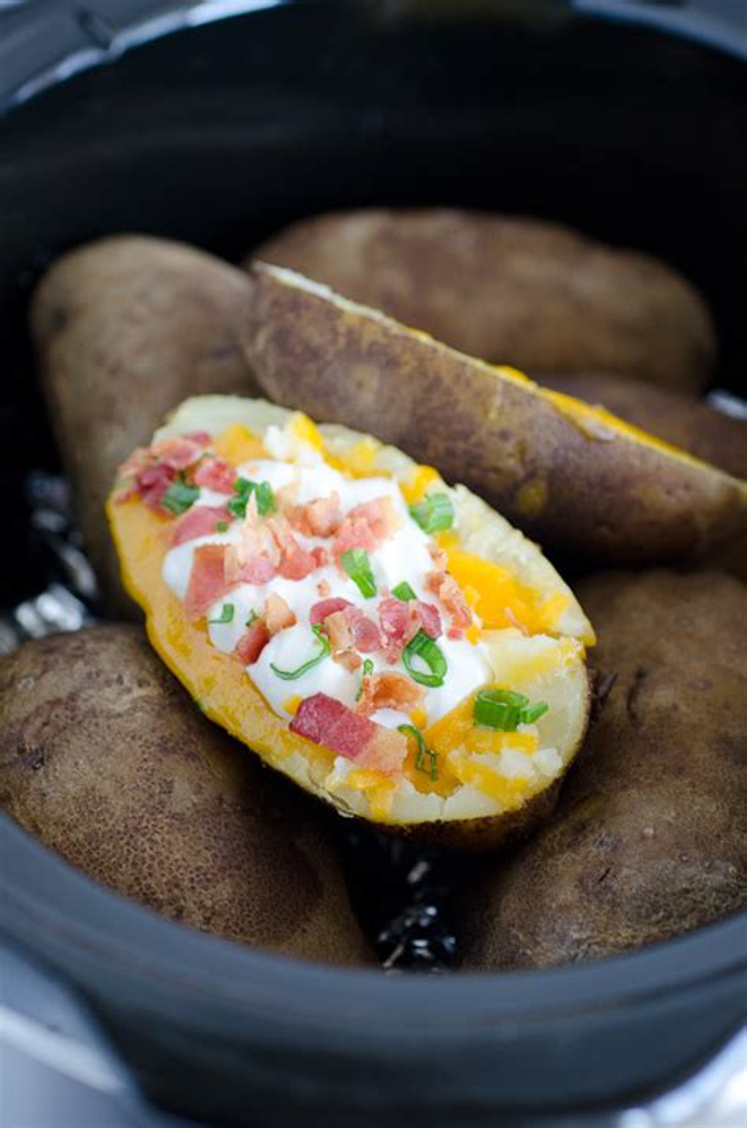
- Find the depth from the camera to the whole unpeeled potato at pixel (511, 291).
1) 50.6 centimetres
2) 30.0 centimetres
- 1
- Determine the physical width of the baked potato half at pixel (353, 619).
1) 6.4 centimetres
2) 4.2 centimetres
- 1
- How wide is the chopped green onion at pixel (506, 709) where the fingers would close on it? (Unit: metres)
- 0.008 metres.
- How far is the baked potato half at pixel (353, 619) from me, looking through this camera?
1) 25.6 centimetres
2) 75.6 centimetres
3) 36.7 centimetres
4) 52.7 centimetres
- 3
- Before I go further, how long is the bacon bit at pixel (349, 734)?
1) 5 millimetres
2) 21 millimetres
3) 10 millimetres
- 2
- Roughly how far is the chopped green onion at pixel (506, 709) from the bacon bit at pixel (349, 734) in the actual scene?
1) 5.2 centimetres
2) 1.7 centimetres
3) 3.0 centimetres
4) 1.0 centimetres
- 3
